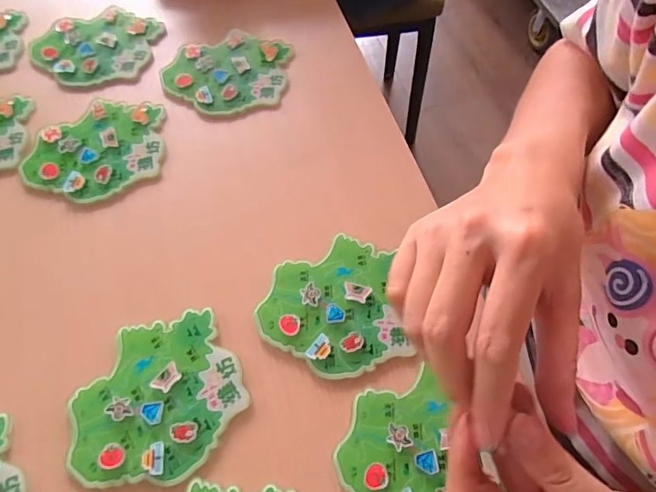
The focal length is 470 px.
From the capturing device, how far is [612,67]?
305mm

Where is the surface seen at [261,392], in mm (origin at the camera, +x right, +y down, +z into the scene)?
(-43, 94, 300)

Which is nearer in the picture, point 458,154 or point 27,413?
point 27,413

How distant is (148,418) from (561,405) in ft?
0.76

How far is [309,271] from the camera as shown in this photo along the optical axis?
0.34 meters

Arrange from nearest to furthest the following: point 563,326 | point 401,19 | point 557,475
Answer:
point 557,475
point 563,326
point 401,19

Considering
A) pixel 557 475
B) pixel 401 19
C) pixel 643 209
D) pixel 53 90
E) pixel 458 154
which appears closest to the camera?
pixel 557 475

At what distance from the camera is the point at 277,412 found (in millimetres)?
294

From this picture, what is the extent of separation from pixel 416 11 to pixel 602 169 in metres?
0.79

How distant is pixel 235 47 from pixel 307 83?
80 mm

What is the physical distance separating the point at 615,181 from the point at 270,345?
0.23m

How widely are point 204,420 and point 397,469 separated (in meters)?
0.12

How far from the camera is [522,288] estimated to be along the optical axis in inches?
7.22

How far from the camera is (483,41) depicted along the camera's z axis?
154.9 centimetres

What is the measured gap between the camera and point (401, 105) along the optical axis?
135.4cm

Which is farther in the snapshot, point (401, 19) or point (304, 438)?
point (401, 19)

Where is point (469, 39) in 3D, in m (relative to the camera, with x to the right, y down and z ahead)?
(0.469, -0.684, 1.541)

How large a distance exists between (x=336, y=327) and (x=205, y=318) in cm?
9.0

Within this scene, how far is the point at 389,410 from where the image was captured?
29.3cm

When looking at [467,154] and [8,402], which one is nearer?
[8,402]

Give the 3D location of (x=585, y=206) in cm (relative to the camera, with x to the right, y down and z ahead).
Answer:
(15.4, -2.4, 27.7)

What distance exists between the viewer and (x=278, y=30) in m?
0.45

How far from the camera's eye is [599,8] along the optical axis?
310 mm
